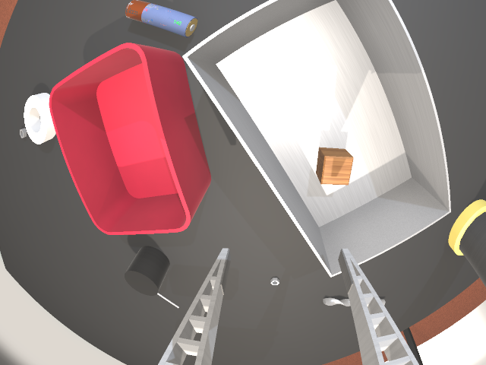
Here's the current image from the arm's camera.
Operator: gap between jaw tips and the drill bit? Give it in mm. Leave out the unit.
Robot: 221
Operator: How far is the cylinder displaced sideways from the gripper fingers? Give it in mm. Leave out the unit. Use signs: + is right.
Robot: -150
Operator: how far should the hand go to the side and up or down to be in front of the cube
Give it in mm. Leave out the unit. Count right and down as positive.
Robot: 39, -39
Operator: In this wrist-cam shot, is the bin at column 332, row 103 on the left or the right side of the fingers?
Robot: right
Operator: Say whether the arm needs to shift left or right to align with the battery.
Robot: left
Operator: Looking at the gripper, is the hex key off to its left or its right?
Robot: left
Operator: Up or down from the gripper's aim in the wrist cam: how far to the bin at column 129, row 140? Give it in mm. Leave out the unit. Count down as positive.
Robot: -55
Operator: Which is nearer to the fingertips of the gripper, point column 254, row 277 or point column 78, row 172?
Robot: point column 254, row 277
